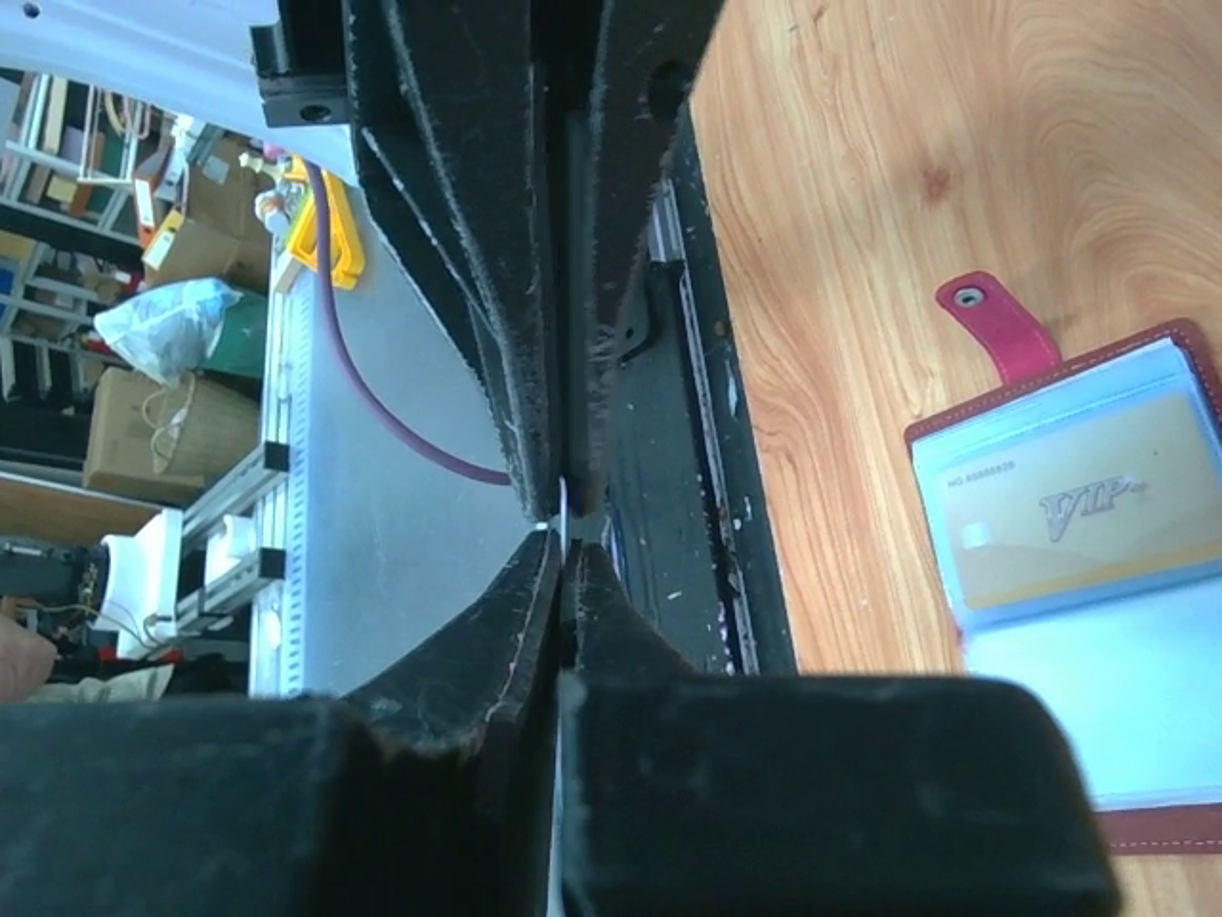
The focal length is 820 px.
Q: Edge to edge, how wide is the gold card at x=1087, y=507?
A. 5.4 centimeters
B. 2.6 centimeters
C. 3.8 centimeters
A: A
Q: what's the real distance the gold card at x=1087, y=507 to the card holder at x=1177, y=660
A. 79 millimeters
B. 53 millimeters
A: B
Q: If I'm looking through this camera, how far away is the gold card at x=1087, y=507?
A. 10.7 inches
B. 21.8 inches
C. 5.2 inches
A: A
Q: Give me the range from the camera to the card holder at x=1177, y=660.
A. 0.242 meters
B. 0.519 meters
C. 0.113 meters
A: A
